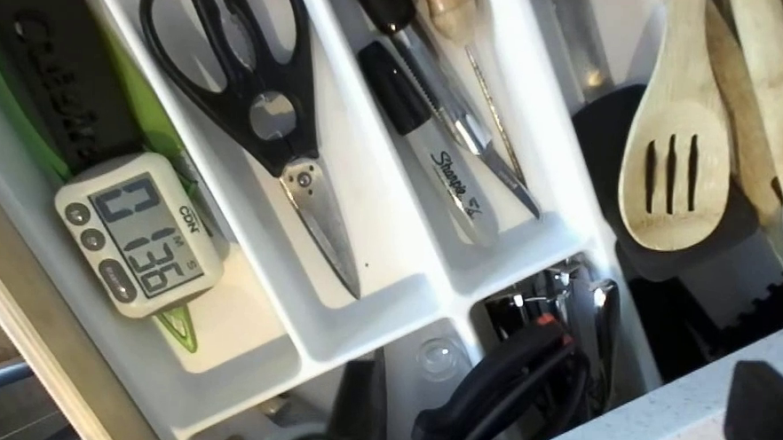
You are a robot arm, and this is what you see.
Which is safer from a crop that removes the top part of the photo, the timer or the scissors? the timer
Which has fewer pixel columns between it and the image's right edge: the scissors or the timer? the scissors
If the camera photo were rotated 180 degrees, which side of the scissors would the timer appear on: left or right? right
